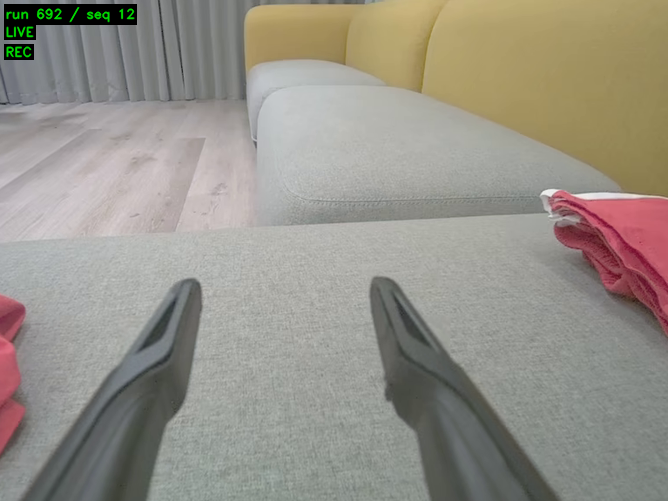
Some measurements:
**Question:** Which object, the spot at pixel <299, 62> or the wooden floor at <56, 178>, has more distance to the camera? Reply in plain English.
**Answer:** The spot at pixel <299, 62>, I'd say.

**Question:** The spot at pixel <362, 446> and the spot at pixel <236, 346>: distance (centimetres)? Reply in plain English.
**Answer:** Estimated: 9.1 centimeters.

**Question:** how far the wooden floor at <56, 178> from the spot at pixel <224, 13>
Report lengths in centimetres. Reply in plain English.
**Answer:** 220.4 centimeters

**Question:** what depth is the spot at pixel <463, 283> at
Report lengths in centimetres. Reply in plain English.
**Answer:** It's about 31.2 centimeters away.

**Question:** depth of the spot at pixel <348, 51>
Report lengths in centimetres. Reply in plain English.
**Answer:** Around 261.0 centimeters.

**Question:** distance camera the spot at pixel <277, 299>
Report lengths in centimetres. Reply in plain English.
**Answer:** Estimated at 28.6 centimeters.

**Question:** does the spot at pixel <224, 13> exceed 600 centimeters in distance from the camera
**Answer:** no

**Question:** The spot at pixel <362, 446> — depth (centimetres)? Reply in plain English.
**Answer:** The depth is 19.1 centimeters.

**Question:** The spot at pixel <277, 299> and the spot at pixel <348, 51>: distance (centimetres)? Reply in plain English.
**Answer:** About 263.4 centimeters, straight-line.

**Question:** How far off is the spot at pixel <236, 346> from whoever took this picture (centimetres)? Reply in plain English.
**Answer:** Depth: 24.1 centimeters.

